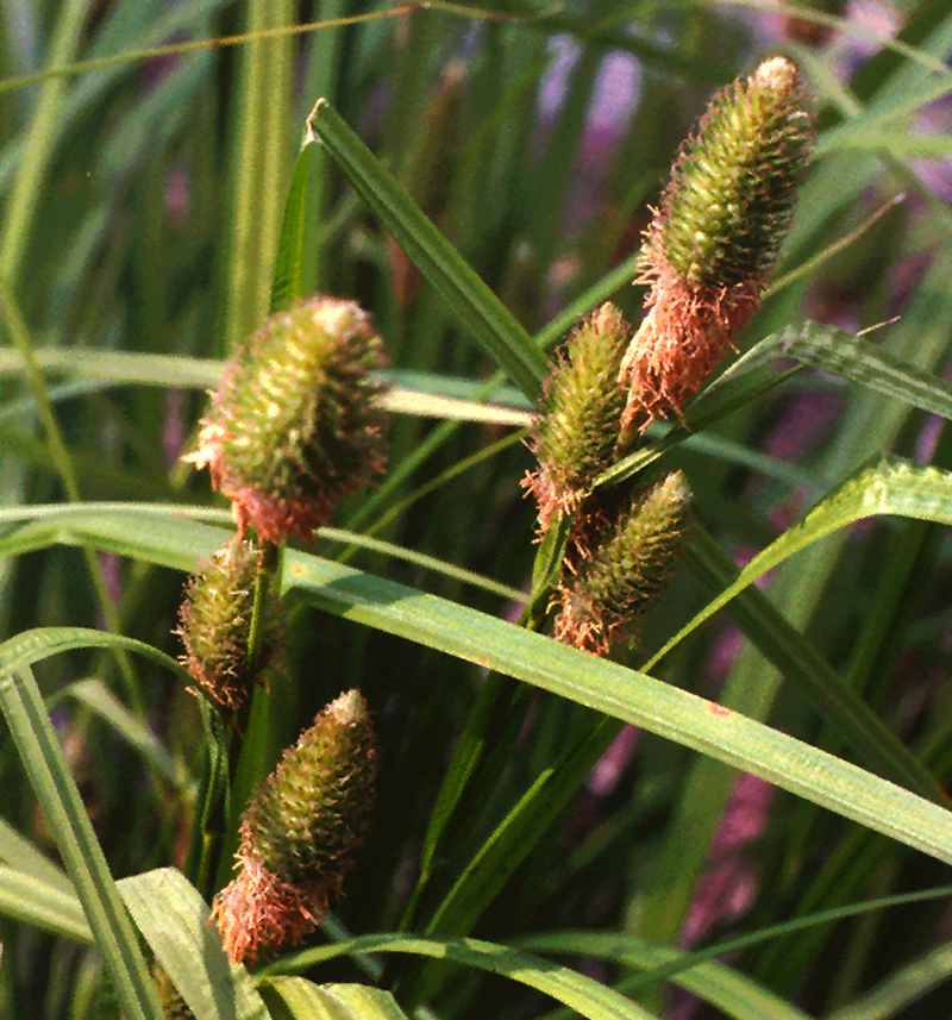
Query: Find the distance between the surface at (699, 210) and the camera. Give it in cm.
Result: The surface at (699, 210) sits 13.8 cm from the camera.
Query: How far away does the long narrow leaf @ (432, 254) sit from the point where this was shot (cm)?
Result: Along the camera's viewing axis, the long narrow leaf @ (432, 254) is 15.1 cm out.
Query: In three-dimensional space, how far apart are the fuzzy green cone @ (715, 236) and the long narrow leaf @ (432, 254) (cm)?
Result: As the crow flies, the fuzzy green cone @ (715, 236) to the long narrow leaf @ (432, 254) is 2.8 cm.
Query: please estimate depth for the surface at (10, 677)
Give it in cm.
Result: From the lens, the surface at (10, 677) is about 13.3 cm away.
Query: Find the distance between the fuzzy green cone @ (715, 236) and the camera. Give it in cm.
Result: In this image, the depth of the fuzzy green cone @ (715, 236) is roughly 13.8 cm.
